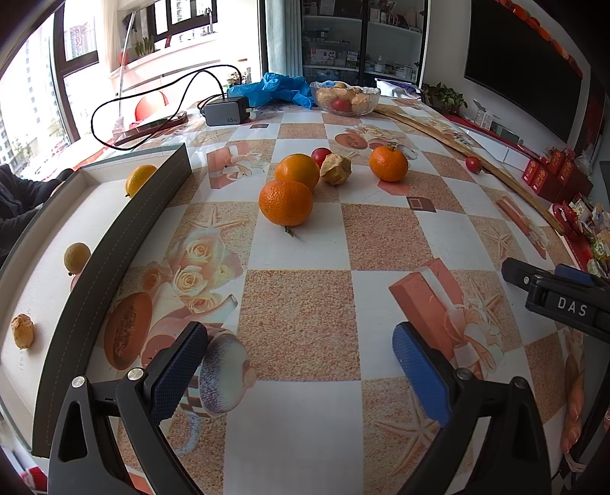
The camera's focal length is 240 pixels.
The point at <156, 94> is how far from the camera, in mm?
Answer: 1076mm
For this photo, is the point at <193, 280> or the point at <385, 440> closer to the camera?
Answer: the point at <385, 440>
What depth would a depth sensor at the camera report for the point at <178, 181>, in mm?
Answer: 194mm
How far from the camera would you say the point at <148, 158> is, in mm?
Answer: 202mm
Please tell me the depth of the point at <284, 372> as seen from the camera. (Unit: mm)
Answer: 101mm
Checking: how far is the point at <193, 280> from the point at <156, 94>, in mm?
Answer: 1740mm
Tell me how far it is between the point at <148, 158> and the point at <385, 440>. (Unit: mm)
Answer: 309mm
What is the distance between the point at <284, 372> and the point at <178, 181>, measured point to point, in mm?
Answer: 192mm
